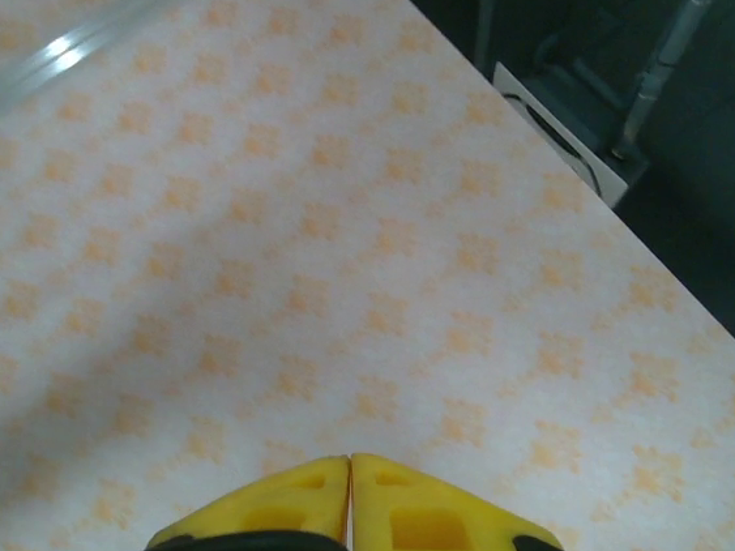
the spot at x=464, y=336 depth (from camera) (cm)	56.5
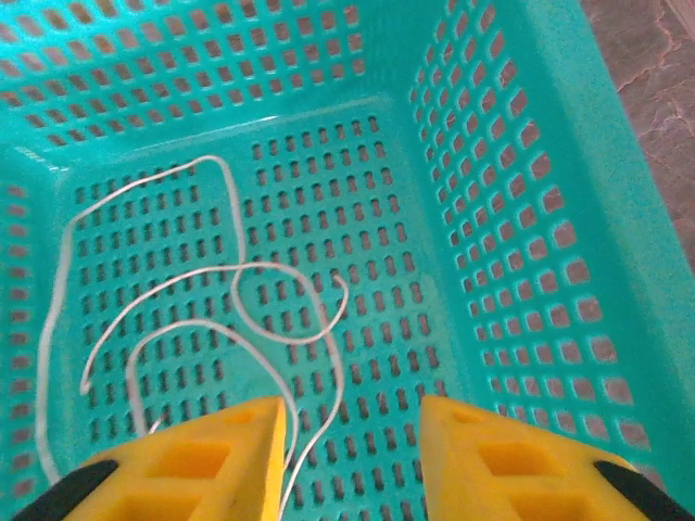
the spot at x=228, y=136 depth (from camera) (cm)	22.4
